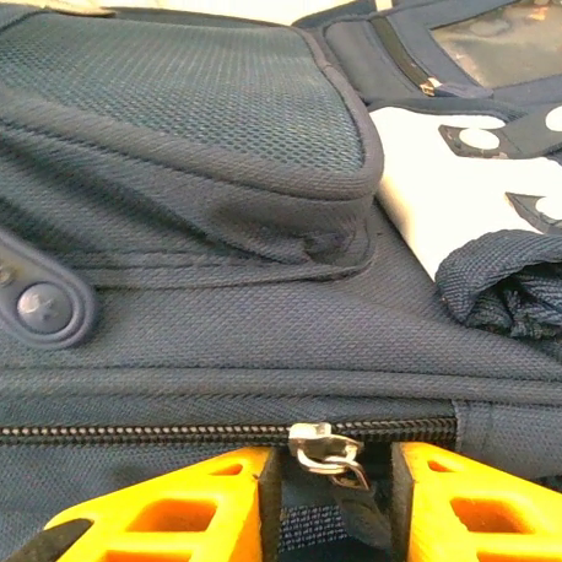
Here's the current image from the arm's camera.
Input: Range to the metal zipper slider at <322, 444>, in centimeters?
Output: Around 8.8 cm
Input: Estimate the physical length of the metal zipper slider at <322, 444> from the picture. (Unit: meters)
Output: Around 0.016 m
